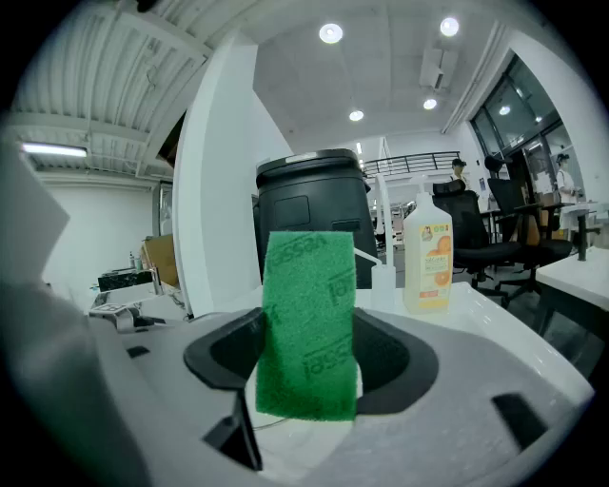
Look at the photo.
Between the spot at (264, 359) and the spot at (297, 226), the one lying at greater depth is the spot at (297, 226).
In this image, the depth of the spot at (324, 195) is roughly 58.5 centimetres.
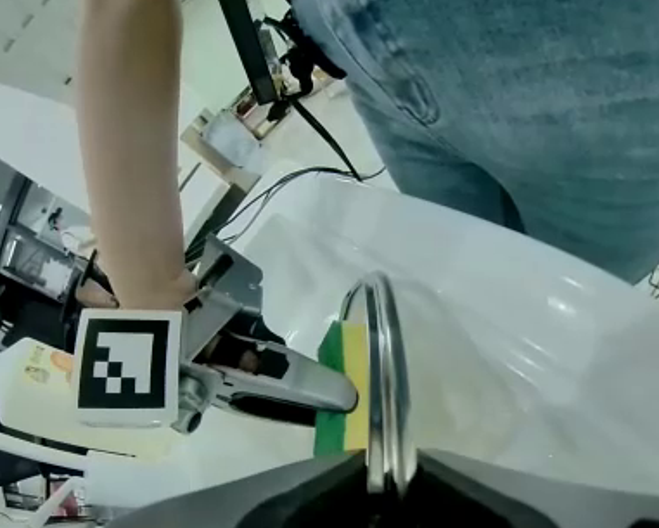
Between the spot at (165, 405) and the spot at (312, 385), the one lying at greater depth is the spot at (312, 385).
In this image, the depth of the spot at (253, 362) is roughly 15.9 centimetres.
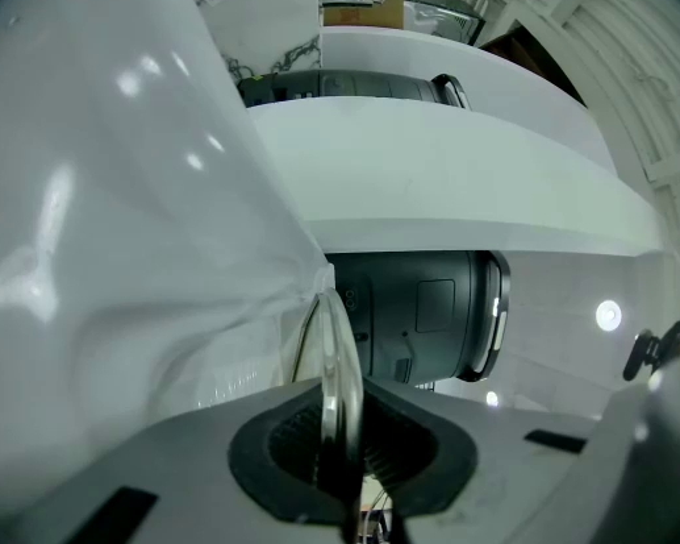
Between the spot at (309, 198) and the spot at (326, 407), the one lying at greater depth is the spot at (309, 198).
In this image, the depth of the spot at (350, 372) is roughly 9.1 centimetres.
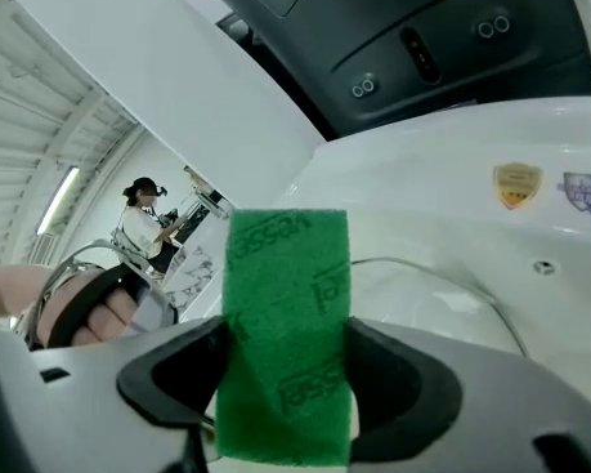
Between the spot at (361, 146) and the spot at (153, 346), the one lying at greater depth is the spot at (361, 146).
In this image, the depth of the spot at (128, 299) is roughly 9.5 centimetres.
